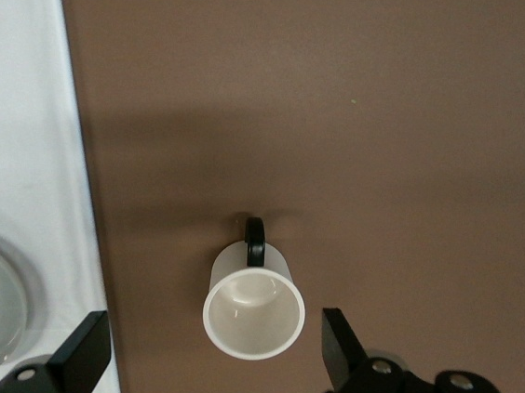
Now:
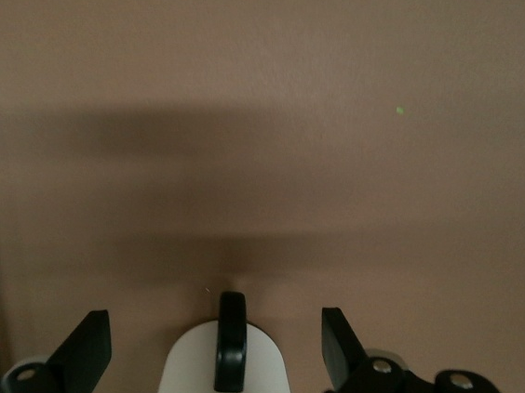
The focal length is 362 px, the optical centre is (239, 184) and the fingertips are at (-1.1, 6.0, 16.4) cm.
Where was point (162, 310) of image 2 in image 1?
[206, 237]
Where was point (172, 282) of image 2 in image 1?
[214, 217]
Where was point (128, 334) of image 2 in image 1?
[186, 253]
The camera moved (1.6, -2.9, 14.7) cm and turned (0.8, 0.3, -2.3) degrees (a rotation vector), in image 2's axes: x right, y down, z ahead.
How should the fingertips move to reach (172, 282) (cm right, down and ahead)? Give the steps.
Match in image 1: (214, 217)
Lens distortion: small
Corrected for the turn = (214, 217) rotated by (-0.8, -0.3, 2.3) degrees = (211, 221)
Disparity in y = 221 - 282 = -61 px
Pixels from centre = 221 - 184 = 37 px
Depth = (focal length * move down - pixels from centre * move ahead) / disparity = (362 * (-2.9) - 37 * 14.7) / (-61) = (-1049.8 - 543.9) / (-61) = -1593.7 / (-61) = 26.1 cm
Right of the camera ≈ -4.9 cm
Down from the camera ≈ 7.2 cm
From the fingertips = (right, down, depth) - fingertips = (-4.9, 7.2, 26.1) - (-1.1, 6.0, 16.4) = (-3.8, 1.2, 9.7) cm
Would closing now pinch that exact spot? no
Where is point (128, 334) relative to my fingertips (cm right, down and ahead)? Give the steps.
Match in image 1: (186, 253)
Lens distortion: small
Corrected for the turn = (186, 253) rotated by (-0.8, -0.3, 2.3) degrees = (181, 256)
Disparity in y = 256 - 334 = -78 px
Pixels from centre = 256 - 184 = 72 px
Depth = (focal length * move down - pixels from centre * move ahead) / disparity = (362 * (-2.9) - 72 * 14.7) / (-78) = (-1049.8 - 1058.4) / (-78) = -2108.2 / (-78) = 27.0 cm
Right of the camera ≈ -8.4 cm
Down from the camera ≈ 11.4 cm
From the fingertips = (right, down, depth) - fingertips = (-8.4, 11.4, 27.0) - (-1.1, 6.0, 16.4) = (-7.3, 5.4, 10.6) cm
Would closing now pinch that exact spot? no
